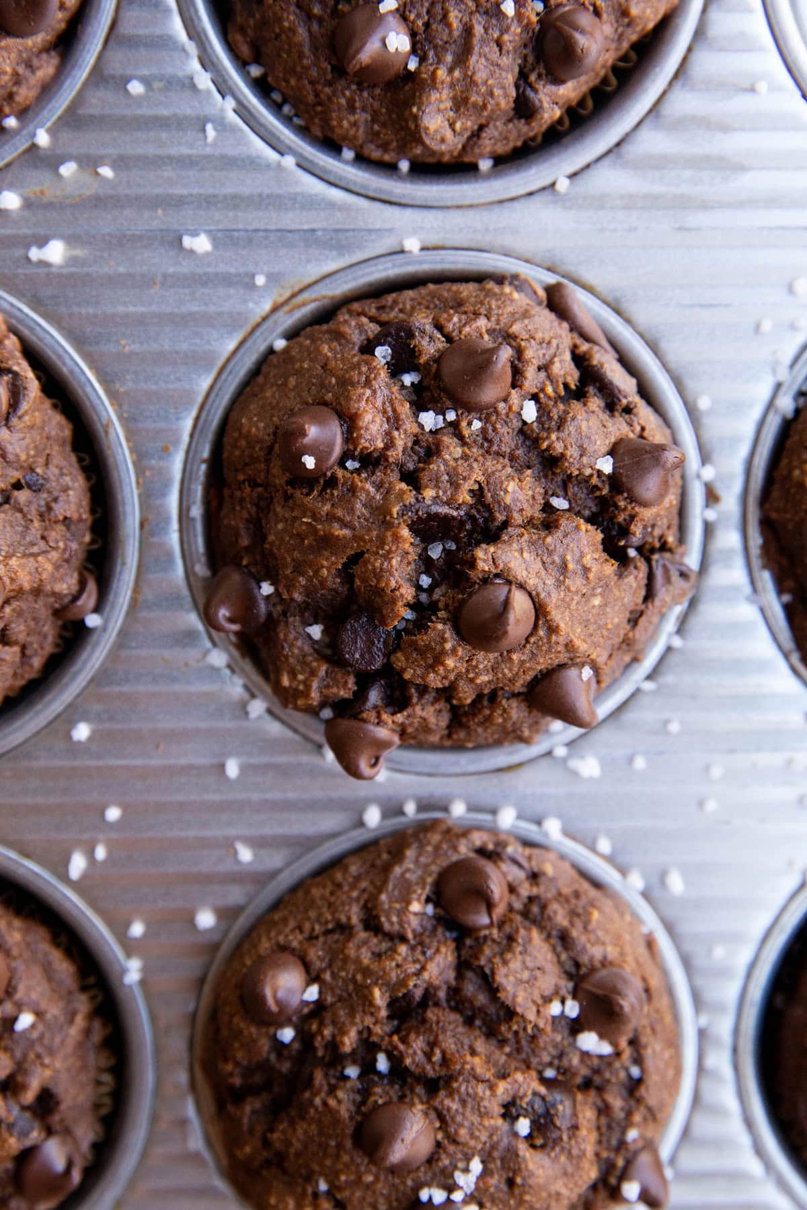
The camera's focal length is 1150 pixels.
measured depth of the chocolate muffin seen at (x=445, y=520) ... 15.6 centimetres
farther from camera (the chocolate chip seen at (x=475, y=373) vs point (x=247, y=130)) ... point (x=247, y=130)
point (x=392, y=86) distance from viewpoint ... 16.6 centimetres
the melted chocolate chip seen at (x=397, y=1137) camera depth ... 15.4 centimetres
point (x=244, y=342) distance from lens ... 17.8 centimetres
